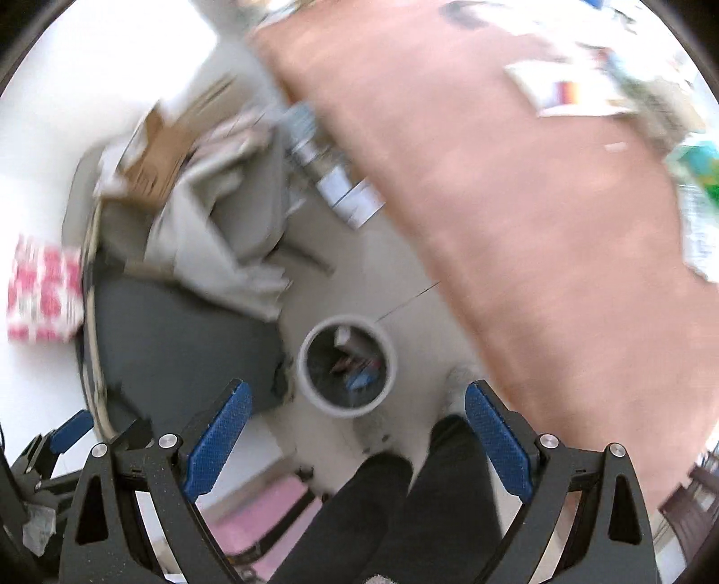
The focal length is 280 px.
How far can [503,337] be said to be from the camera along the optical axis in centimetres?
18.2

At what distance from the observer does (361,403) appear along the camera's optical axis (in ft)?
2.21

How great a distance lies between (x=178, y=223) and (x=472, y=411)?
0.61 m

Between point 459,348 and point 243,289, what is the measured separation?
2.206 feet

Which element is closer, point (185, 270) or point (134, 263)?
point (134, 263)

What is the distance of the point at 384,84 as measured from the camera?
22.1 cm

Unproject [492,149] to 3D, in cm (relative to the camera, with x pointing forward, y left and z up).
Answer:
(18.9, -11.3, 13.1)

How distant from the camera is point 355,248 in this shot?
3.135 ft

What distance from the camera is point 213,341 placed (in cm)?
66.6

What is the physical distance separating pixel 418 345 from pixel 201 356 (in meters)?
0.64

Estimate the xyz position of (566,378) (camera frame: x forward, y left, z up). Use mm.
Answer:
(164, -159, -56)

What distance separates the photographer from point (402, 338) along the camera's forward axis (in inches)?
34.84

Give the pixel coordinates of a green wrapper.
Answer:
[697, 166]

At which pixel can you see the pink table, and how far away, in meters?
[517, 216], 0.181 meters

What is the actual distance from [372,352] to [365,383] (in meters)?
0.09

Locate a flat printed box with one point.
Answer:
(571, 95)

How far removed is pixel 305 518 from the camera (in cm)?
67.8

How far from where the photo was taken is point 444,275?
0.653 ft

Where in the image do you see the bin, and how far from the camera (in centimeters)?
[348,407], 66.2 centimeters
